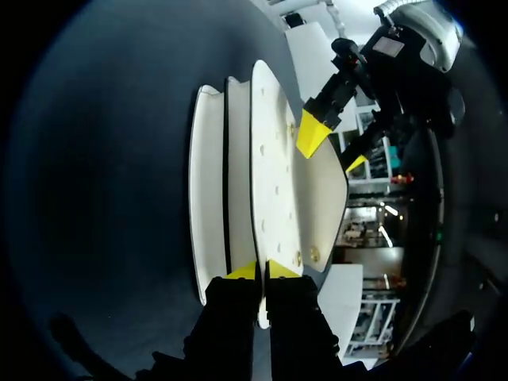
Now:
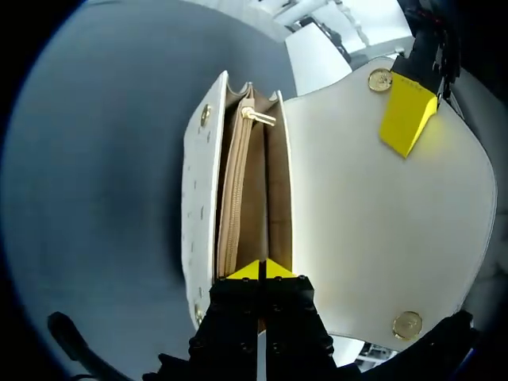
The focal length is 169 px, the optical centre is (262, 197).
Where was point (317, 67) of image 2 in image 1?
[320, 62]
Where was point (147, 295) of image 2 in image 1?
[190, 315]
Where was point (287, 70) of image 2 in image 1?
[289, 60]
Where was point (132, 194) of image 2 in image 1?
[165, 165]
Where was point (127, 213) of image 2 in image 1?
[157, 196]
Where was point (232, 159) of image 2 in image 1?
moved
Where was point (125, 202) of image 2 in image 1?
[153, 177]
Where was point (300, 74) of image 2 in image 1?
[301, 66]
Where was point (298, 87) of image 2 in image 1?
[299, 78]
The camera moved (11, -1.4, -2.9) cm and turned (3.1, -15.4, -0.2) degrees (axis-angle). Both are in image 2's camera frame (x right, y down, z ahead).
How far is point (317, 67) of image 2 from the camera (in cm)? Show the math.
In image 1: (320, 62)
Lens distortion: too large to triangulate
Depth: about 34.6 cm
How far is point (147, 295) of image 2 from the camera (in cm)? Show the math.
In image 1: (190, 315)
Lens distortion: too large to triangulate
Depth: about 14.5 cm
